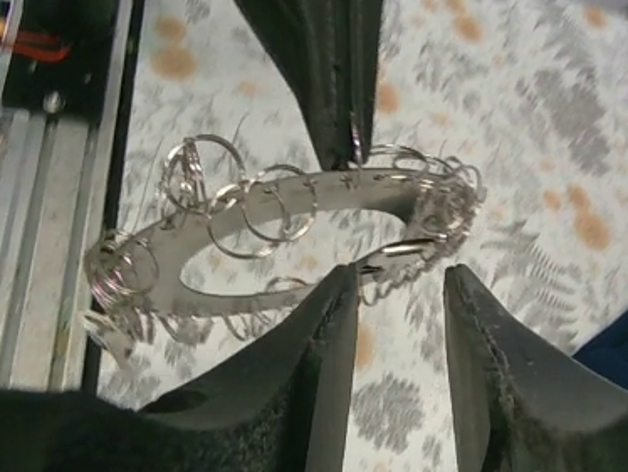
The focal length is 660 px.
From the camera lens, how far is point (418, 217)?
181mm

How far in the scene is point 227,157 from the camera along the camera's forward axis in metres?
0.568

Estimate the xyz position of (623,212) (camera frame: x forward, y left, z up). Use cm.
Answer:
(69.9, -34.7, 2.5)

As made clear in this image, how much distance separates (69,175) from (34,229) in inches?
1.97

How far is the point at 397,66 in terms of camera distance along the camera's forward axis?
683mm

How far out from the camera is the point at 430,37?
0.721 metres

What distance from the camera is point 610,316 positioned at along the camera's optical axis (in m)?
0.625

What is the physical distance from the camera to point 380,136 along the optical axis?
2.075ft

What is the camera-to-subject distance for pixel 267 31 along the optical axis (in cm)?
20.8

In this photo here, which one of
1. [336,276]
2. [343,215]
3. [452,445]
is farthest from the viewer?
[343,215]

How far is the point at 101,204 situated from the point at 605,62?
649 millimetres

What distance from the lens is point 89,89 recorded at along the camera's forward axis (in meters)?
0.549

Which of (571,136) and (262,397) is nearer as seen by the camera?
(262,397)

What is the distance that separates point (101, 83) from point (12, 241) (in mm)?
149

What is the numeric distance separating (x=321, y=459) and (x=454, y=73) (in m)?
0.673

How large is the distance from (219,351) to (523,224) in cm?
32.7

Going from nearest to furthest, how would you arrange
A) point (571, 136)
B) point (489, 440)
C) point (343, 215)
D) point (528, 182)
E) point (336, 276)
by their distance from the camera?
point (489, 440) → point (336, 276) → point (343, 215) → point (528, 182) → point (571, 136)

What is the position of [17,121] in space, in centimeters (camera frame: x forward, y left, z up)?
(52.6, 22.3, 8.7)

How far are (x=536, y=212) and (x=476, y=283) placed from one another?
565mm

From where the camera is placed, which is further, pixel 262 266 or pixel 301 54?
pixel 262 266

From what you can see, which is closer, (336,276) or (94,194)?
(336,276)

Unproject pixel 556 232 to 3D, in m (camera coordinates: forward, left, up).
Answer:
(0.652, -0.249, 0.003)

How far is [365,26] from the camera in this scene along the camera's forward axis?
0.575ft
